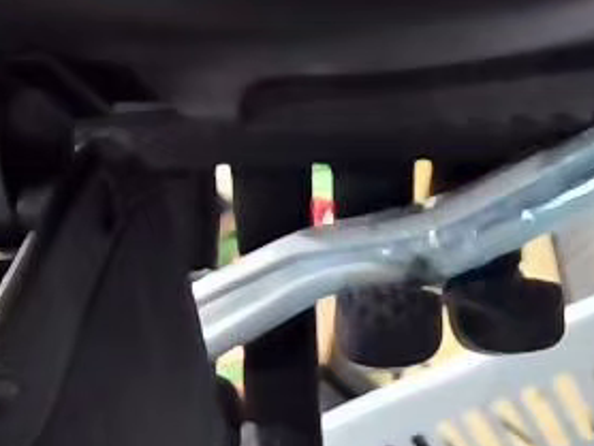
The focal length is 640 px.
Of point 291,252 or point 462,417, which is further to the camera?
point 462,417

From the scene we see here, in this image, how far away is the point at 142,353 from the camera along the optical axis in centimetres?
6.3

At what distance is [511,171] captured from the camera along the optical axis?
9.2 cm

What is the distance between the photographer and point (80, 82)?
57mm

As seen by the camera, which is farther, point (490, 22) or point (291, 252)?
point (291, 252)

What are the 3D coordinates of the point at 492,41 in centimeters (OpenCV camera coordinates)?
(1.6, -1.5, 5.4)

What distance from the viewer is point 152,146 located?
0.204 ft

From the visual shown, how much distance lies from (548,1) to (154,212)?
0.04 meters

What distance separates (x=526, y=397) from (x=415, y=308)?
20.1 centimetres

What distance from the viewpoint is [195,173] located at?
80mm

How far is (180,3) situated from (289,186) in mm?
65

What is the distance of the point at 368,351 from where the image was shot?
0.392 feet

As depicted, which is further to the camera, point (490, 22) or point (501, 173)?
point (501, 173)

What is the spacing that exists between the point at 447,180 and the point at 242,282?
35 mm

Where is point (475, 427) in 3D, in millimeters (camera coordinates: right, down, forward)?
(80, 93, 295)

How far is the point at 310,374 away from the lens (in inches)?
4.36

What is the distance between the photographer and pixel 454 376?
294 mm

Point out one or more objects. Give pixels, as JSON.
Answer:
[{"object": "thin metal wire handle", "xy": [586, 178]}]
